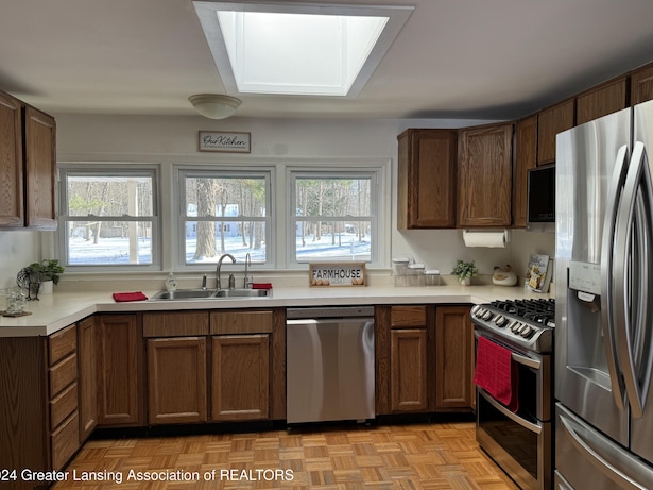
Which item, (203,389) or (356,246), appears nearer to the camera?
(203,389)

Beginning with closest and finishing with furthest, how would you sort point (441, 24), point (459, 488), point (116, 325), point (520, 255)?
point (441, 24), point (459, 488), point (116, 325), point (520, 255)

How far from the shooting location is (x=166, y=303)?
2.87 metres

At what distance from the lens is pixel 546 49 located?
219 centimetres

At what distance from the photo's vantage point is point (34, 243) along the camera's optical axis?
3358 millimetres

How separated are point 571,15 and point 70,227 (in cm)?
357

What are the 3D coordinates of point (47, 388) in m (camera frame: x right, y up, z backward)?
(-1.43, -0.73, -2.24)

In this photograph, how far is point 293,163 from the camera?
11.8 ft

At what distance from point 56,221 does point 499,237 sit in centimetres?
320

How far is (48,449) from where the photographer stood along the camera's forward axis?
225cm

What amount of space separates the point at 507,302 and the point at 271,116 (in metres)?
2.21

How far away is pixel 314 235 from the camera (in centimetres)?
372

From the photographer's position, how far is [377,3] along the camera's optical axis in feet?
5.63

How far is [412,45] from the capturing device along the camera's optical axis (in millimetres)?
2120

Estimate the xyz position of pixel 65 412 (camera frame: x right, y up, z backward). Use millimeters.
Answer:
(-1439, -924, -2421)

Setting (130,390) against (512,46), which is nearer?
(512,46)

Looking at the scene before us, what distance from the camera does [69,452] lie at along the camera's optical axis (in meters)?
2.47

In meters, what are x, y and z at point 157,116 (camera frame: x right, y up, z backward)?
(-1.33, 1.01, -3.45)

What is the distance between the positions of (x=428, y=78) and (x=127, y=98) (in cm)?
198

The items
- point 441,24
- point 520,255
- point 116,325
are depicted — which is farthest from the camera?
point 520,255

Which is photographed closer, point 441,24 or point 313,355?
point 441,24

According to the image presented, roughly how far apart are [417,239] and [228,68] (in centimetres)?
209

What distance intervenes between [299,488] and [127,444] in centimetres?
125
